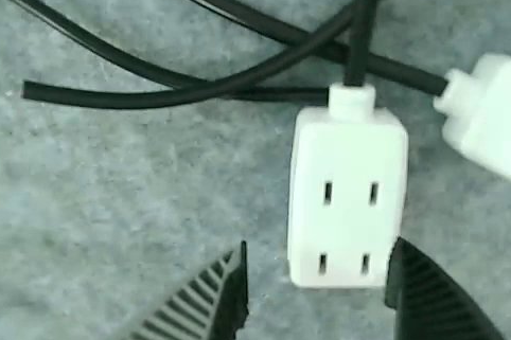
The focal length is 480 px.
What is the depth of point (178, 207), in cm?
14.7
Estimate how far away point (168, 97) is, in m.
0.123
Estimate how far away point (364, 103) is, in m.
0.124
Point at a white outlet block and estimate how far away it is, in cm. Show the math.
Location: (348, 196)
Edges: (343, 287), (352, 87)
Span in pixels = sqrt((352 - 343)**2 + (287 - 87)**2) = 200 px
True span ~ 5.6 cm
Distance = focal length * true span / span in pixels = 480 * 5.6 / 200 = 13.4 cm
